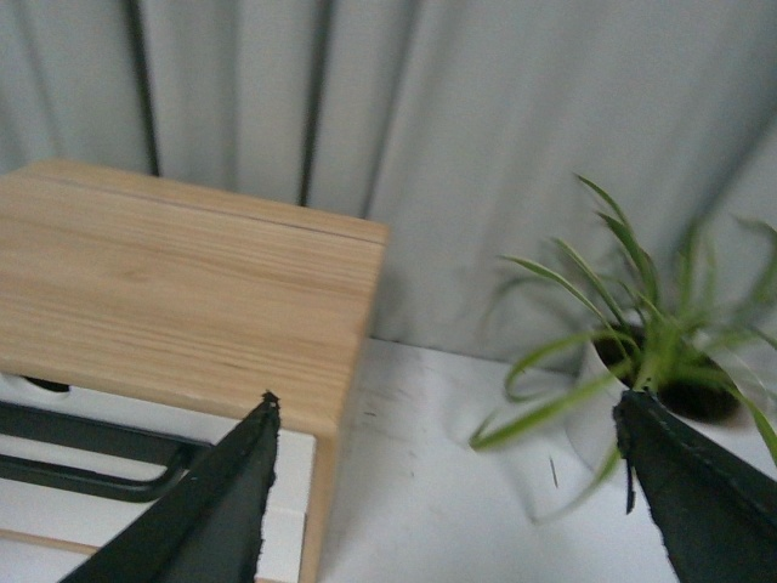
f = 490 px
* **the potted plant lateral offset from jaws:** right by 0.25 m
